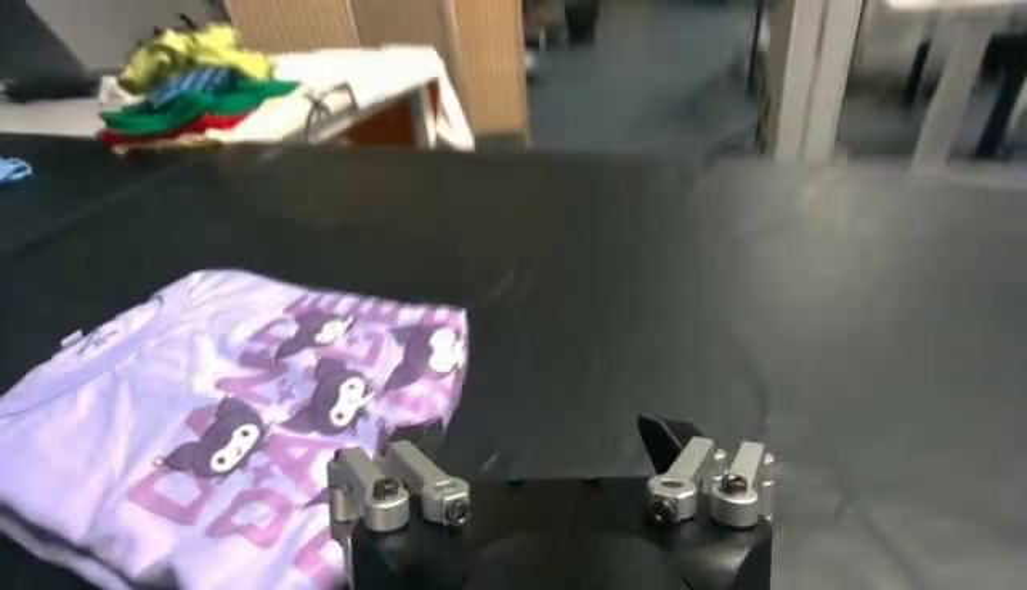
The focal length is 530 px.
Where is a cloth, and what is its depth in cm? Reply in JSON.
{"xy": [177, 427], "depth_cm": 28.1}
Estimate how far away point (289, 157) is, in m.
0.71
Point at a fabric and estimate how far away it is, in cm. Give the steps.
Pixel: (133, 122)
Edges: (111, 129), (289, 82)
Apparent size = √((289 - 111)² + (129 - 82)²) = 184 px
True size ≈ 29.9 cm
Distance from the camera = focal length × true size / apparent size = 530 × 29.9 / 184 = 86.1 cm
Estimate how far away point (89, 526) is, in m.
0.24
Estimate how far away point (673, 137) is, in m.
2.67
